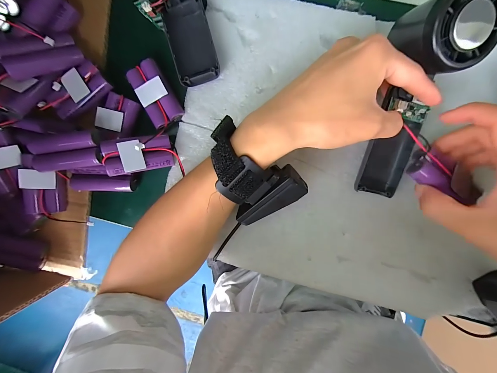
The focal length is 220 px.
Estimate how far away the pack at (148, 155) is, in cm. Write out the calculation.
Edges: (101, 154), (171, 145)
Actual size ~ 7.4 cm
Apparent size = sqrt((171 - 101)**2 + (154 - 145)**2) = 71 px
Depth = focal length * actual size / apparent size = 220 * 7.4 / 71 = 22.9 cm
